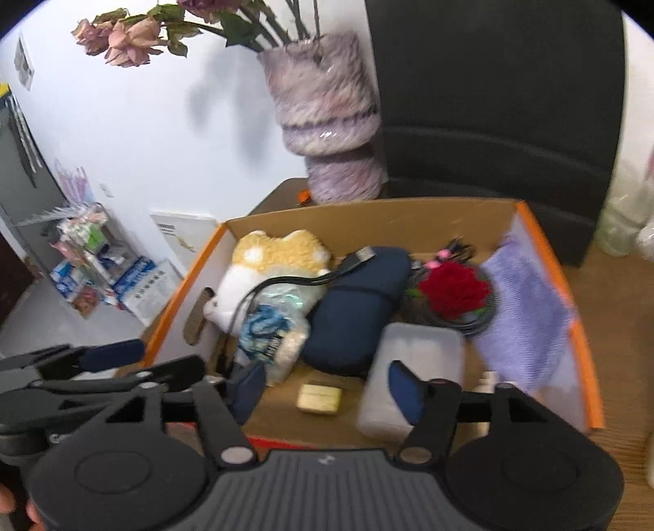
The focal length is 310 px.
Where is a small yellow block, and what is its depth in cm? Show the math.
Pixel: (319, 398)
Endpoints: (297, 396), (341, 402)
Apparent size = √((341 − 297)² + (402 − 396)²) = 44 px
Physical size ≈ 3.5 cm
Distance from the camera = focal length × physical size ÷ apparent size = 310 × 3.5 ÷ 44 = 24.7 cm
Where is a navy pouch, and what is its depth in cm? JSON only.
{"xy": [355, 319], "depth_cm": 24.3}
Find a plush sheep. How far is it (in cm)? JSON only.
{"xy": [261, 266], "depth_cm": 29.3}
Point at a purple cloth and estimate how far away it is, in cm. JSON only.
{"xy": [522, 314], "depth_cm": 21.8}
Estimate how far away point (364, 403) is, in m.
0.197
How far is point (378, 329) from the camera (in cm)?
23.5
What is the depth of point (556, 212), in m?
0.241
